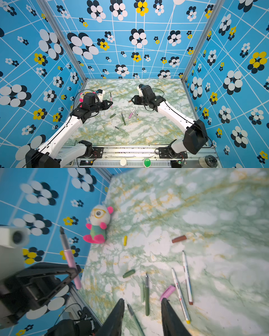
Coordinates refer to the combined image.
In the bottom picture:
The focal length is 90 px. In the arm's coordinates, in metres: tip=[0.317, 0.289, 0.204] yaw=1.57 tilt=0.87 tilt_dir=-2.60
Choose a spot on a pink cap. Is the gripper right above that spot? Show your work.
Pink cap: pixel (168, 293)
Going straight down, the gripper lands at: (179, 284)
Error right in the picture ~ -0.031 m
Error up in the picture ~ -0.023 m
Picture right, in the arm's axes = (cos(yaw), sin(yaw)) = (cos(1.57), sin(1.57)) = (0.001, 1.000)
Picture up, in the arm's axes = (-sin(yaw), cos(yaw)) = (-1.000, 0.001)
Move = error right * picture right + error up * picture up = -0.031 * (0.001, 1.000) + (-0.023) * (-1.000, 0.001) = (0.023, -0.031) m
Goal = tip + move = (0.317, 0.289) + (0.023, -0.031) = (0.340, 0.258) m
Distance to move = sqrt(0.023**2 + (-0.031)**2) = 0.039 m
Lined up (within 0.02 m)? 0.039 >= 0.02, so no
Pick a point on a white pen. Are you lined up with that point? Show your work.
White pen: pixel (181, 298)
Going straight down, the gripper lands at: (179, 284)
Error right in the picture ~ 0.003 m
Error up in the picture ~ -0.032 m
Picture right, in the arm's axes = (cos(yaw), sin(yaw)) = (cos(1.57), sin(1.57)) = (0.001, 1.000)
Picture up, in the arm's axes = (-sin(yaw), cos(yaw)) = (-1.000, 0.001)
Move = error right * picture right + error up * picture up = 0.003 * (0.001, 1.000) + (-0.032) * (-1.000, 0.001) = (0.032, 0.003) m
Goal = tip + move = (0.317, 0.289) + (0.032, 0.003) = (0.349, 0.292) m
Distance to move = sqrt(0.032**2 + 0.003**2) = 0.032 m
Lined up (within 0.02 m)? 0.032 >= 0.02, so no
